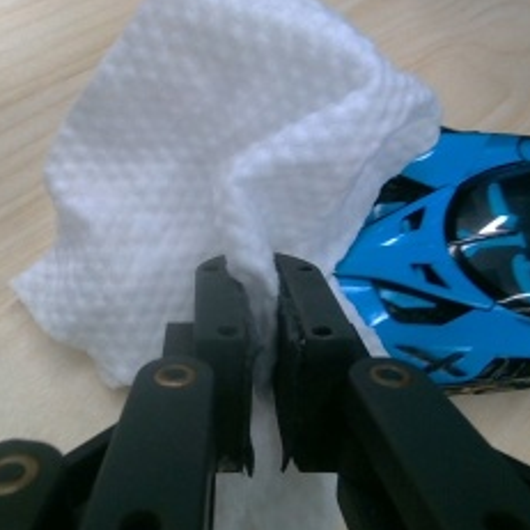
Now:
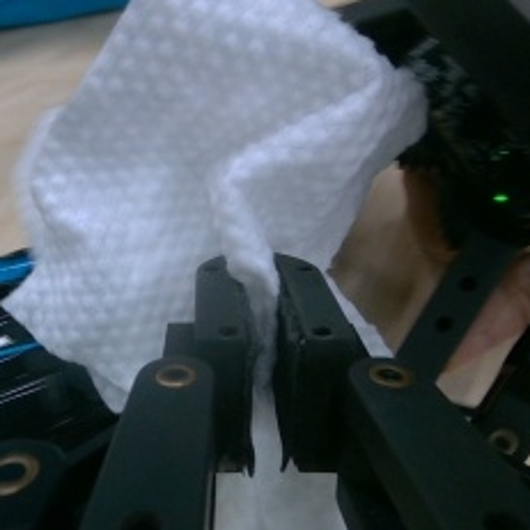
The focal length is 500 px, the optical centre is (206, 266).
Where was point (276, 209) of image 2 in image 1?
moved
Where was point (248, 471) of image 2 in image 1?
moved
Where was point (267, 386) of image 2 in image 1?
moved
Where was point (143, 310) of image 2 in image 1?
moved
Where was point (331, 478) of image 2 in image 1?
moved
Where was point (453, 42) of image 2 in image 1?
moved
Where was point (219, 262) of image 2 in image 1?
moved
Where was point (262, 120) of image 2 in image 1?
moved
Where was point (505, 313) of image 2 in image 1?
moved
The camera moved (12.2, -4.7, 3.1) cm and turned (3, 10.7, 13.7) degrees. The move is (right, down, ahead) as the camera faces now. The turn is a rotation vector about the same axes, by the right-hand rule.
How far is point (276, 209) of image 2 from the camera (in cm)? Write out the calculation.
Match in image 1: it moved, so can't triangulate
Depth by eye ≈ 10.3 cm
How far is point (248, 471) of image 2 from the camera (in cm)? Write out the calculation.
Match in image 1: it moved, so can't triangulate
Depth by eye ≈ 8.1 cm
